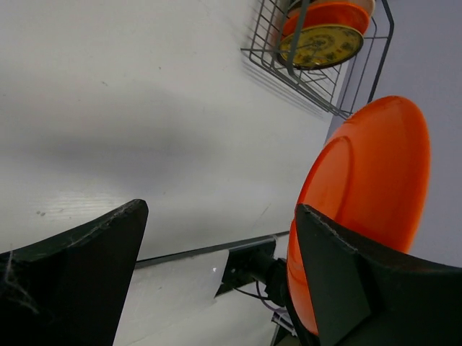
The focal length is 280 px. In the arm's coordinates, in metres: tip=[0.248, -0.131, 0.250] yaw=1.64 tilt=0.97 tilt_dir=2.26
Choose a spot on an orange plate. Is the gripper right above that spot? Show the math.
Orange plate: pixel (343, 14)
Where the gripper would land: (51, 134)
Gap right in the image: about 0.403 m
Gap up in the image: about 0.142 m
Image right, in the arm's axes = (cos(yaw), sin(yaw)) = (cos(1.64), sin(1.64)) = (-0.069, 0.998)
Image up, in the arm's axes = (-sin(yaw), cos(yaw)) = (-0.998, -0.069)
Move = gap right * image right + gap up * image up = 0.403 * (-0.069, 0.998) + 0.142 * (-0.998, -0.069) = (-0.170, 0.392) m
New position = tip + move = (0.248, -0.131) + (-0.170, 0.392) = (0.078, 0.261) m
Distance to move = sqrt((-0.170)^2 + 0.392^2) = 0.427 m
Lined up (within 0.02 m)? 0.427 >= 0.02, so no
